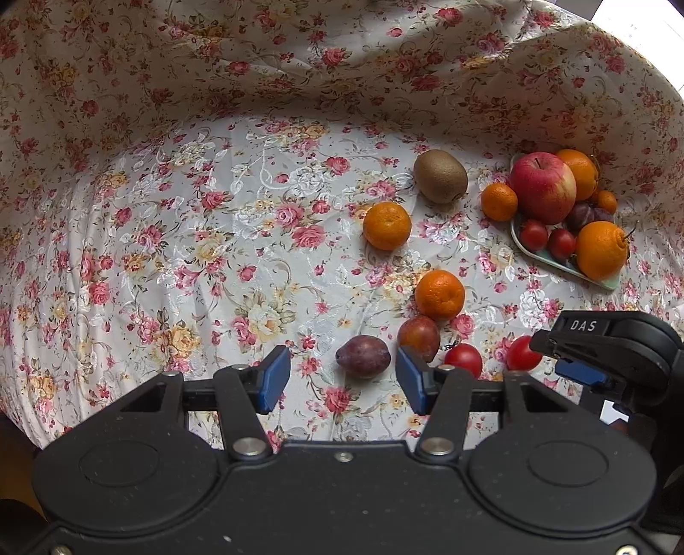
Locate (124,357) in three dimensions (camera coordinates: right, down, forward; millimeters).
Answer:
(-209, 76, 243)

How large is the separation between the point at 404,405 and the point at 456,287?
0.358 ft

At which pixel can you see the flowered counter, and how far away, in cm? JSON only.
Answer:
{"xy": [180, 239], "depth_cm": 28.5}

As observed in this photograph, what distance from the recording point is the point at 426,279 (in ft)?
0.854

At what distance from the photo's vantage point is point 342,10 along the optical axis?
0.252m

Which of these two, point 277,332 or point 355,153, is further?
point 355,153

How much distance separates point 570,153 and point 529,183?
10.2 centimetres

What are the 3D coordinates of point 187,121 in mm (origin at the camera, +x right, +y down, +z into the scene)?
(-204, -203, 340)

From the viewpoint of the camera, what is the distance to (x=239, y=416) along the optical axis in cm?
7.1

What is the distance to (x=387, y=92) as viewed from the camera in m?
0.323

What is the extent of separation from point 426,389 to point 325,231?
220 mm

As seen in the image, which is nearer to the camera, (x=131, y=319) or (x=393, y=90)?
(x=131, y=319)

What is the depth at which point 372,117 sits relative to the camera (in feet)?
1.166

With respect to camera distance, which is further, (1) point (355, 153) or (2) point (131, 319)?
(1) point (355, 153)

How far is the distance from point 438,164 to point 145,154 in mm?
348

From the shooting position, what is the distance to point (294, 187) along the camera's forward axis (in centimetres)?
31.1

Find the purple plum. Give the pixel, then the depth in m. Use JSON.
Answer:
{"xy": [364, 355], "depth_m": 0.236}

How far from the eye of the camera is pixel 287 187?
0.310 meters

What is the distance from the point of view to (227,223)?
0.294m
